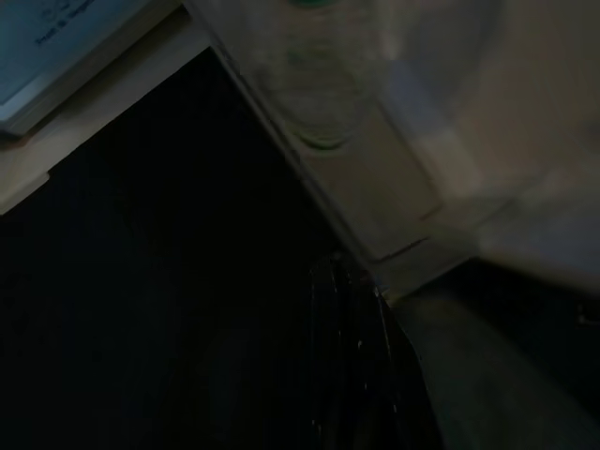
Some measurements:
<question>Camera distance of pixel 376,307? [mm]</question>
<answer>Close to 80mm.</answer>
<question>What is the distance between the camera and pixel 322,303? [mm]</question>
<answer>About 81mm from the camera.</answer>
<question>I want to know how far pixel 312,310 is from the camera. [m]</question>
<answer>I'd say 0.080m.</answer>
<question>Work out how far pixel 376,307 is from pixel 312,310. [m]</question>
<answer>Roughly 0.013m in a straight line.</answer>
